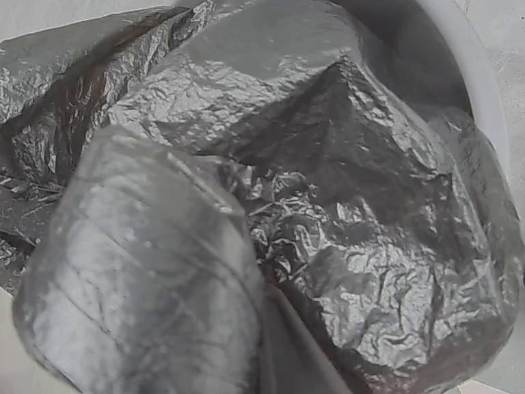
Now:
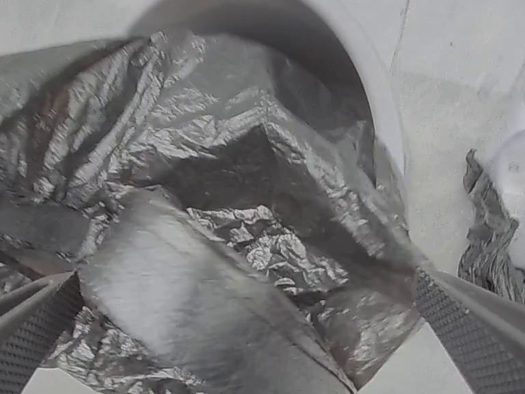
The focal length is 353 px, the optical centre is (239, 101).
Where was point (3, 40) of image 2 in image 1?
[42, 17]
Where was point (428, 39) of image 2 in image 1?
[496, 12]
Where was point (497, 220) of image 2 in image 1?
out of view
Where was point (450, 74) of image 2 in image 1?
[521, 51]
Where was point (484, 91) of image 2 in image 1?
out of view
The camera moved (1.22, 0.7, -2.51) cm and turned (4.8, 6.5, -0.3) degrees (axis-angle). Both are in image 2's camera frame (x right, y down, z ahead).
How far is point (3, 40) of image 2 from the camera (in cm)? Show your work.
Match in image 1: (42, 17)
Lens distortion: too large to triangulate
Depth ≈ 100.3 cm
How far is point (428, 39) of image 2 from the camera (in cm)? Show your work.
Match in image 1: (496, 12)
Lens distortion: too large to triangulate
Depth ≈ 34.3 cm
